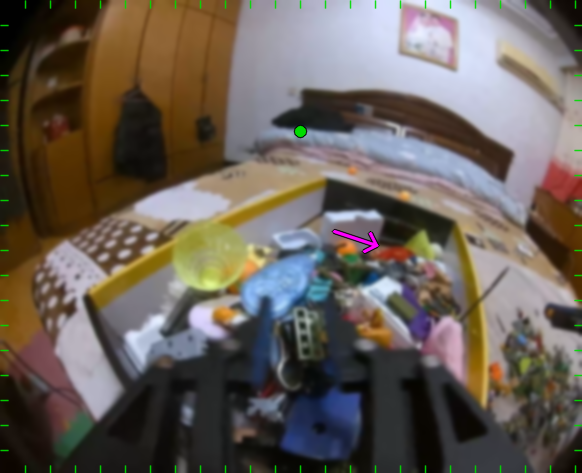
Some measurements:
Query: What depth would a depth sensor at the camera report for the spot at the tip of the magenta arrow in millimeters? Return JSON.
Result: {"estimate_mm": 436}
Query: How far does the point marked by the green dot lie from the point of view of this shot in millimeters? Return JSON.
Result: {"estimate_mm": 1304}
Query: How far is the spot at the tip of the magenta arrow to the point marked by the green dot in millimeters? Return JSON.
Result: {"estimate_mm": 1143}
